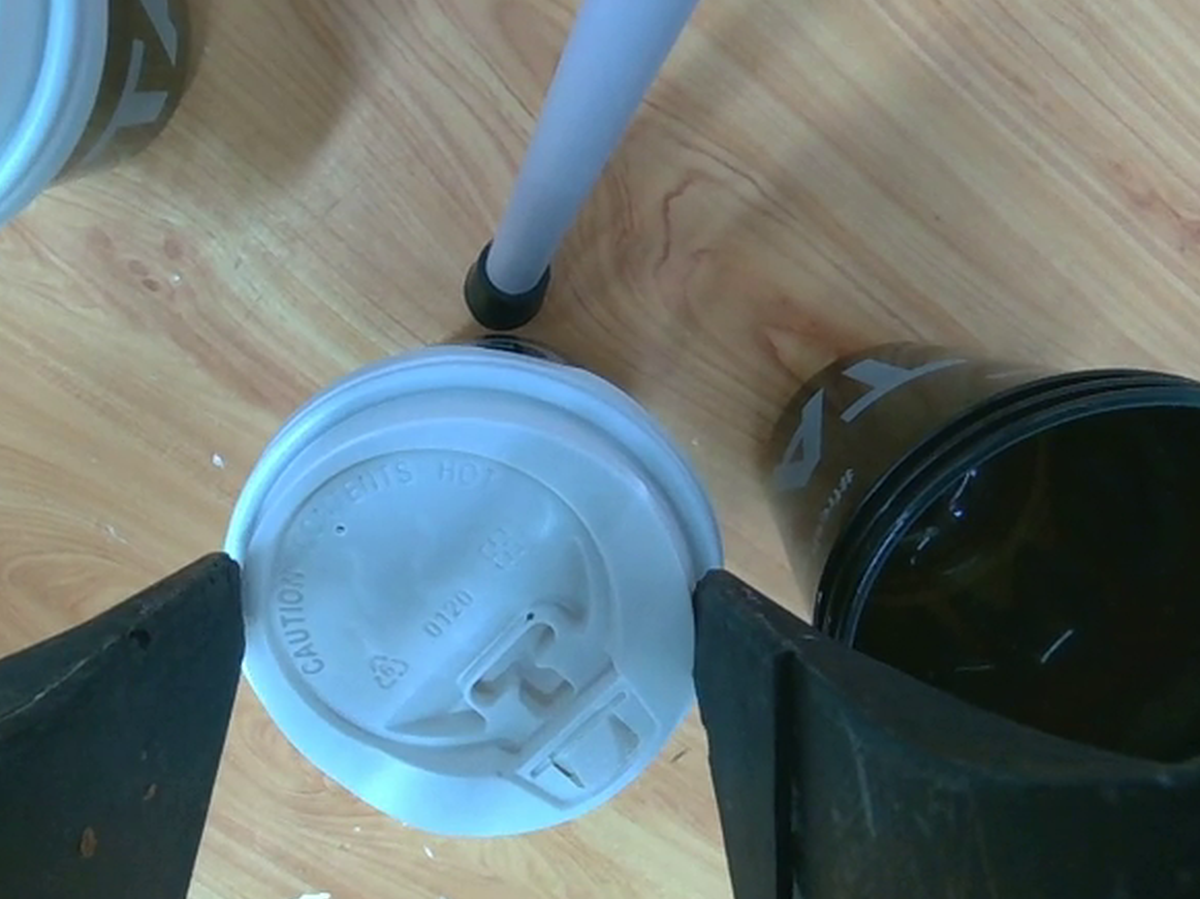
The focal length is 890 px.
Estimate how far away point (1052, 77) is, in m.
0.213
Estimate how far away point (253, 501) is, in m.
0.140
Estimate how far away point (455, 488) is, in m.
0.130
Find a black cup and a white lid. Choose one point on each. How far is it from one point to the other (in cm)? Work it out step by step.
Black cup: pixel (1085, 538), depth ≈ 20.2 cm
White lid: pixel (476, 546), depth ≈ 13.3 cm
Difference across the image ≈ 13.8 cm
Depth difference = 20.2 - 13.3 = 6.9 cm
Distance = sqrt(difference across the image^2 + depth difference^2) = sqrt(13.8^2 + 6.9^2) = 15.4 cm
